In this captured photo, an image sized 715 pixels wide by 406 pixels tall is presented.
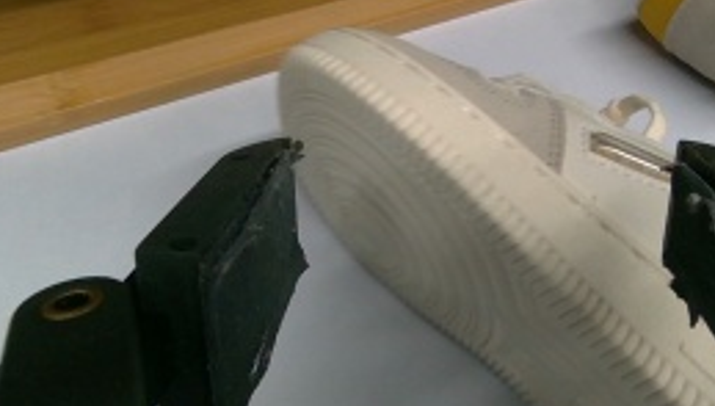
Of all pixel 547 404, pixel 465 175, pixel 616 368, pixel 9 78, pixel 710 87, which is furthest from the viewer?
pixel 710 87

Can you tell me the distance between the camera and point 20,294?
181mm

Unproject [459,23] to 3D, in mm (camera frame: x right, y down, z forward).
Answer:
(45, -79, 256)

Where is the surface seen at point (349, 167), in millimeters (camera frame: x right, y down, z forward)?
(-2, -10, 162)

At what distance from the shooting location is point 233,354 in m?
0.077

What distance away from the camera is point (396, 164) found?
0.144 metres

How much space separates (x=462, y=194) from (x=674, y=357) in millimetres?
53

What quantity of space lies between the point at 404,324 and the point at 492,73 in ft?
0.376

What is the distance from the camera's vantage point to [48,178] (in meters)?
0.203

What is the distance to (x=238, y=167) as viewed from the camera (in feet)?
0.309

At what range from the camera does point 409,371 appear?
0.171 meters

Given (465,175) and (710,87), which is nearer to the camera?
(465,175)

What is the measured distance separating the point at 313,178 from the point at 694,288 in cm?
11.9

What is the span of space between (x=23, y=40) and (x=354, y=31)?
0.141 meters

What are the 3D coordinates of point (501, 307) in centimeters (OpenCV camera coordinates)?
(3.5, 2.5, 14.2)

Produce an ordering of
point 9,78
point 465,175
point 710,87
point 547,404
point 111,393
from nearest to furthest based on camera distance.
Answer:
point 111,393 < point 465,175 < point 547,404 < point 9,78 < point 710,87

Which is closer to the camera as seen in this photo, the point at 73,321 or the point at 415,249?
the point at 73,321

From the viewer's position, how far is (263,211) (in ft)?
0.282

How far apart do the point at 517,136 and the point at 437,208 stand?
2.6 centimetres

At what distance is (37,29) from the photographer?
23.4 centimetres

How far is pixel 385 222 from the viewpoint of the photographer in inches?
6.46

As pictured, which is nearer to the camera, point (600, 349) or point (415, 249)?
point (600, 349)
